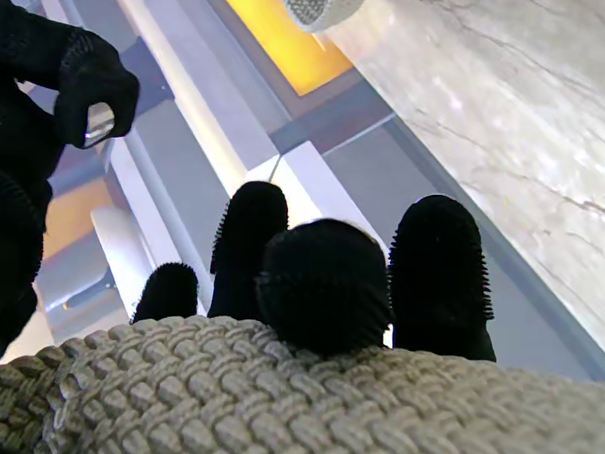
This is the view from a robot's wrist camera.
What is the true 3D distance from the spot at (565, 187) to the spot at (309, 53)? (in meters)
about 0.328m

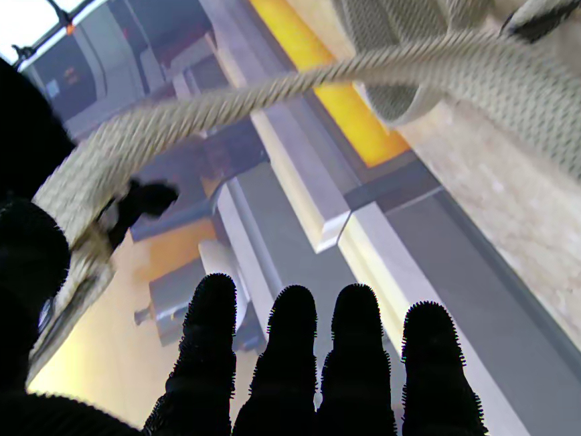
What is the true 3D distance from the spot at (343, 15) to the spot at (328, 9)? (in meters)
about 0.238m

